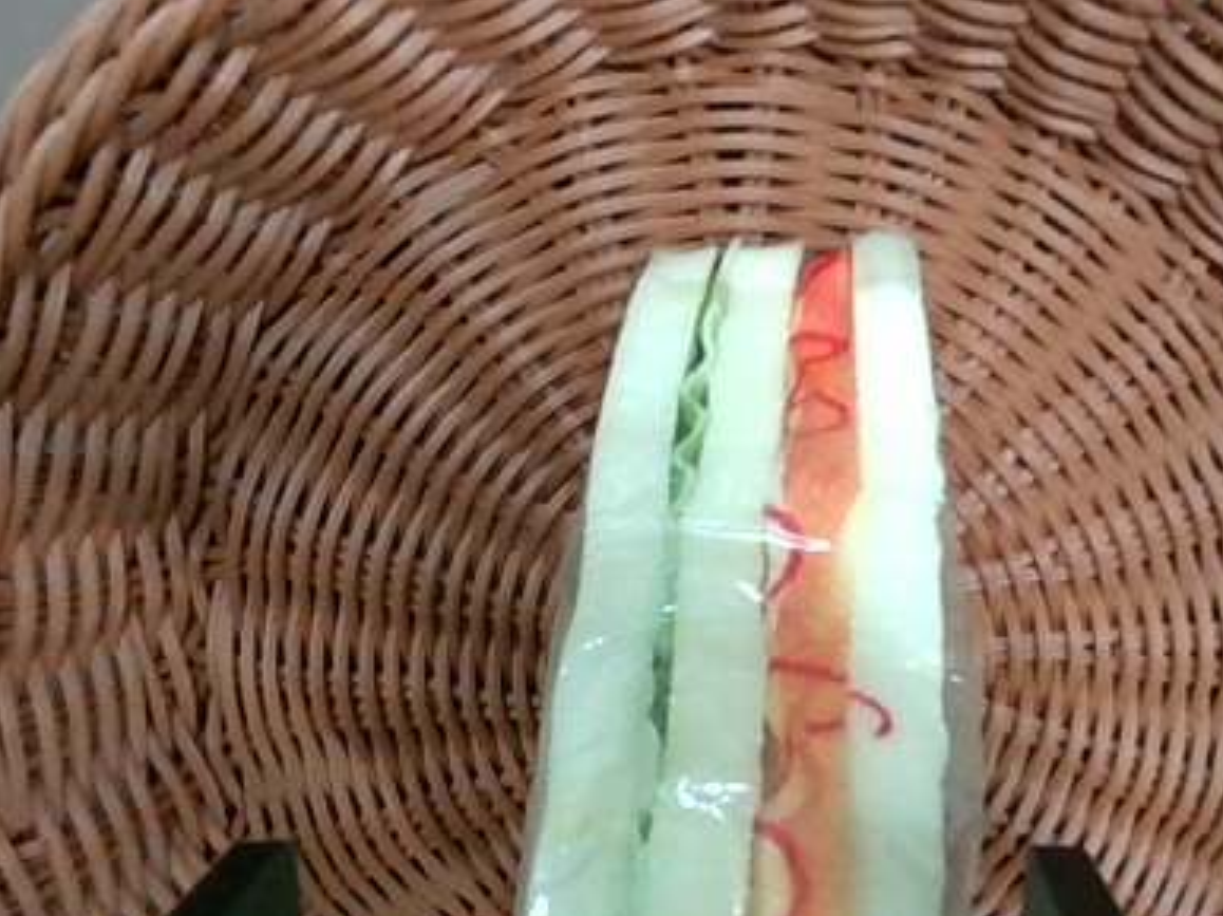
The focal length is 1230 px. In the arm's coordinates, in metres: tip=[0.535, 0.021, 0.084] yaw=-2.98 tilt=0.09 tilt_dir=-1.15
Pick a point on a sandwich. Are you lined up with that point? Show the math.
Sandwich: at (765, 736)
Going straight down, the gripper lands at: (671, 863)
Gap right in the image ~ 0.013 m
Gap up in the image ~ 0.020 m
Image right, in the arm's axes = (cos(yaw), sin(yaw)) = (cos(-2.98), sin(-2.98)) = (-0.987, -0.161)
Image up, in the arm's axes = (-sin(yaw), cos(yaw)) = (0.161, -0.987)
Move = gap right * image right + gap up * image up = 0.013 * (-0.987, -0.161) + 0.020 * (0.161, -0.987) = (-0.010, -0.022) m
New position = tip + move = (0.535, 0.021) + (-0.010, -0.022) = (0.525, -0.001) m
Distance to move = sqrt((-0.010)**2 + (-0.022)**2) = 0.024 m
Lined up (within 0.02 m)? 0.024 >= 0.02, so no
